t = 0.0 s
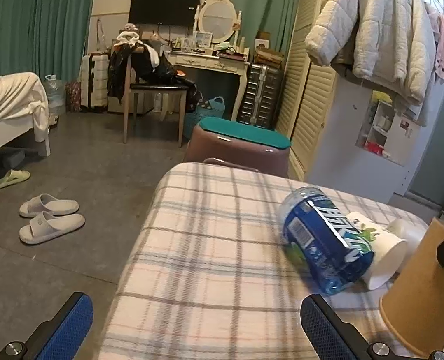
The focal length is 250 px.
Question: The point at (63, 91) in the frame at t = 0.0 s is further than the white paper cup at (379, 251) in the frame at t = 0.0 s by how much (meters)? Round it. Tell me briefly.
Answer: Roughly 2.05 m farther from the camera.

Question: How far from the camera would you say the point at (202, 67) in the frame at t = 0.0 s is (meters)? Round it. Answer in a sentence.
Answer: The camera is 2.17 m from the point at (202, 67) in the frame at t = 0.0 s.

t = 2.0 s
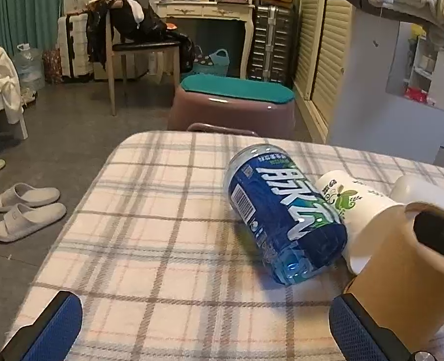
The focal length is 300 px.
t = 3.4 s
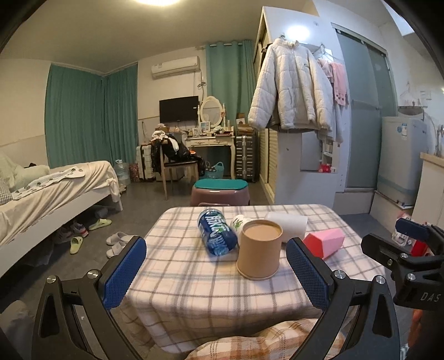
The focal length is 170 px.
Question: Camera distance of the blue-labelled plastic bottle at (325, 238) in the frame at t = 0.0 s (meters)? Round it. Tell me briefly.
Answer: Estimated at 0.22 m.

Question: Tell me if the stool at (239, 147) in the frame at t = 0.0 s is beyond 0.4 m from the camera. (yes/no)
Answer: yes

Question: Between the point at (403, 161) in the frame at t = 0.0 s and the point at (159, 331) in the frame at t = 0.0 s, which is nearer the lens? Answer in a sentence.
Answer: Pretty sure it's the point at (159, 331) in the frame at t = 0.0 s.

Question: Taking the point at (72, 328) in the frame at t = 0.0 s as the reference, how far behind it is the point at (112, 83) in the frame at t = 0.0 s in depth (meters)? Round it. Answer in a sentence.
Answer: Depth difference is 1.56 m.

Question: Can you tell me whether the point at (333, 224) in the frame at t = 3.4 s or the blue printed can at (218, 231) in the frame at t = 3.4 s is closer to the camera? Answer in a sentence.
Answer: Pretty sure it's the blue printed can at (218, 231) in the frame at t = 3.4 s.

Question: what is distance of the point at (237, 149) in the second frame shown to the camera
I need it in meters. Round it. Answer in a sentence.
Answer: I'd say 0.40 m.

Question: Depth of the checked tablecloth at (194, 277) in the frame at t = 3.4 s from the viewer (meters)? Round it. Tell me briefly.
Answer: Looks like 0.29 m.

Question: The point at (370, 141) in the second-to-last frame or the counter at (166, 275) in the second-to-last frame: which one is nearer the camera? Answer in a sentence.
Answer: The nearer one is the counter at (166, 275) in the second-to-last frame.

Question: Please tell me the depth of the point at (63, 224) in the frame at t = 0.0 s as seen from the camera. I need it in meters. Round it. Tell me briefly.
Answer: About 0.88 m.

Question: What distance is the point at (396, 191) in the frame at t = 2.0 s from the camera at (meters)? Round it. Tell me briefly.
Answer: About 0.25 m from the camera.

